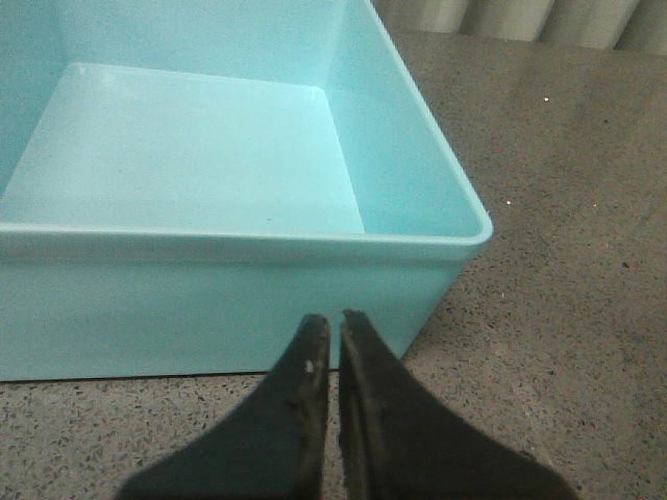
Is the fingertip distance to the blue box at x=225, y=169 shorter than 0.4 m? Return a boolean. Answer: True
